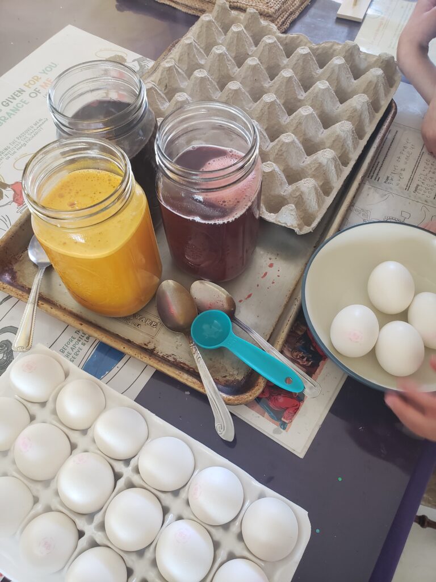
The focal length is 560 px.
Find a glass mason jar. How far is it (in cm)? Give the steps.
Position in the image: (94, 223)
Edges: (57, 141), (132, 312)
Span in pixels = √((132 − 57)² + (312 − 141)²) = 187 px
Physical span ≈ 15.2 cm
Distance from the camera = focal length × physical span ÷ span in pixels = 560 × 15.2 ÷ 187 = 45.5 cm
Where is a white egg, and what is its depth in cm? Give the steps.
Position in the image: (86, 482)
Edges: (76, 511), (95, 453)
Span in pixels = √((95 − 76)² + (511 − 453)²) = 61 px
Physical span ≈ 4.6 cm
Distance from the camera = focal length × physical span ÷ span in pixels = 560 × 4.6 ÷ 61 = 42.2 cm
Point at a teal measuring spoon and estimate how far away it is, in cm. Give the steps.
Position in the image: (245, 350)
Edges: (195, 318), (302, 389)
Span in pixels = √((302 − 195)² + (389 − 318)²) = 128 px
Physical span ≈ 10.9 cm
Distance from the camera = focal length × physical span ÷ span in pixels = 560 × 10.9 ÷ 128 = 47.7 cm
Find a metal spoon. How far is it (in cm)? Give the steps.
Position in the image: (181, 323)
Edges: (165, 282), (231, 440)
Span in pixels = √((231 − 165)² + (440 − 282)²) = 171 px
Physical span ≈ 15.2 cm
Distance from the camera = focal length × physical span ÷ span in pixels = 560 × 15.2 ÷ 171 = 49.8 cm
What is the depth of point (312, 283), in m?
0.506
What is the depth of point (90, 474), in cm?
42.7
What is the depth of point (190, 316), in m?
0.497
